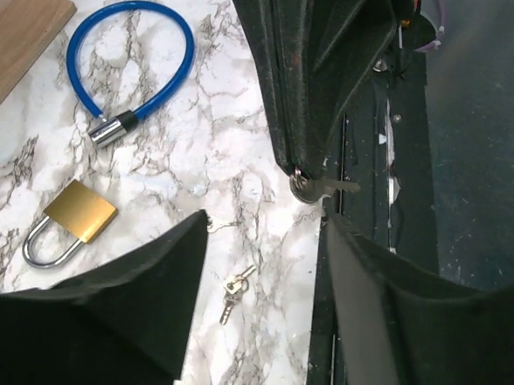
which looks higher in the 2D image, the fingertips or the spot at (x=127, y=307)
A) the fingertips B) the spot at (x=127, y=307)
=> A
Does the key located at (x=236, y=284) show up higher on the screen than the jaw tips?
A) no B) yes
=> A
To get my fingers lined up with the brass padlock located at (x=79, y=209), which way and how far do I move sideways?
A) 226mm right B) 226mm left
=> B
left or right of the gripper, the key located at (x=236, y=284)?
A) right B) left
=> B
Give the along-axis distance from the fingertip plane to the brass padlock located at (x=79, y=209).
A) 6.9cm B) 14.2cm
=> B
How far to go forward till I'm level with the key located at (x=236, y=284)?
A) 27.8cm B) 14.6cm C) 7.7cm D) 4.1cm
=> C
